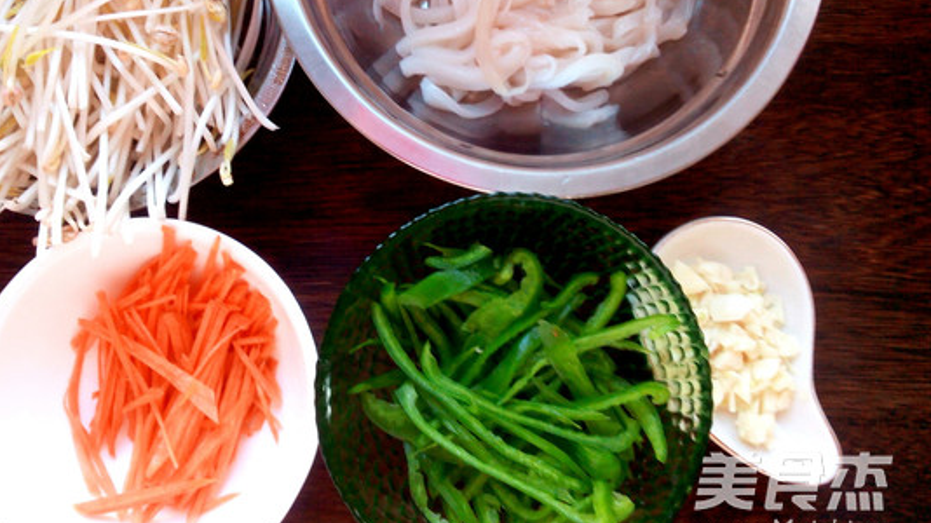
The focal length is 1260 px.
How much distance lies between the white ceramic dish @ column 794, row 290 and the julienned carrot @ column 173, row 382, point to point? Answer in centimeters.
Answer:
Measured in 3D, the distance from the white ceramic dish @ column 794, row 290 to the julienned carrot @ column 173, row 382 is 21.0 cm.
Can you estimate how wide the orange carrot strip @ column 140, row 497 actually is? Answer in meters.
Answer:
A grasp on the orange carrot strip @ column 140, row 497 requires a jaw opening of about 0.005 m.
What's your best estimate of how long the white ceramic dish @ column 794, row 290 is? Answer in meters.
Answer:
The physical length of the white ceramic dish @ column 794, row 290 comes to roughly 0.094 m.
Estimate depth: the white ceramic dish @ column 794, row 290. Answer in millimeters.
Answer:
Looking through the camera, the white ceramic dish @ column 794, row 290 is about 429 mm away.
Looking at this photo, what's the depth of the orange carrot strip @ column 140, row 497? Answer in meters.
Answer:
From where the picture was taken, the orange carrot strip @ column 140, row 497 is about 0.413 m away.
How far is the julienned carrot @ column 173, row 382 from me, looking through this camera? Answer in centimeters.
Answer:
From where the picture was taken, the julienned carrot @ column 173, row 382 is about 41.2 cm away.
